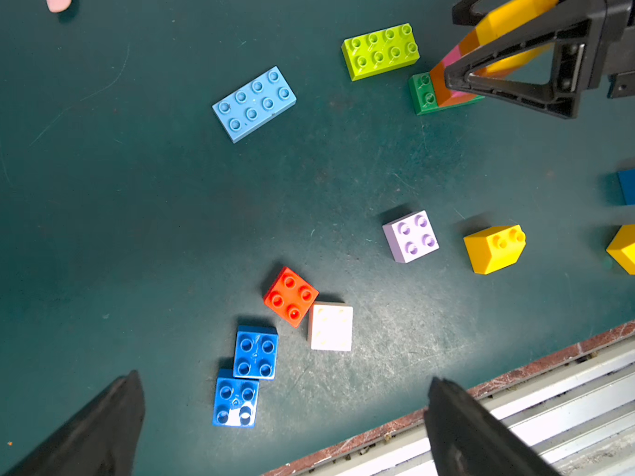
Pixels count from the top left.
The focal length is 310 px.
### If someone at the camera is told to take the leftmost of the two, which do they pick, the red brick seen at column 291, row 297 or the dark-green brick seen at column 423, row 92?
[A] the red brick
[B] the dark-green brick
A

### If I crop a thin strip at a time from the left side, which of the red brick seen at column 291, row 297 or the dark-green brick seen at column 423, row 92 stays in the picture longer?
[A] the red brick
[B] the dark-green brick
B

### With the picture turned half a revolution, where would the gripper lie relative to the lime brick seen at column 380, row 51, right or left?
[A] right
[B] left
A

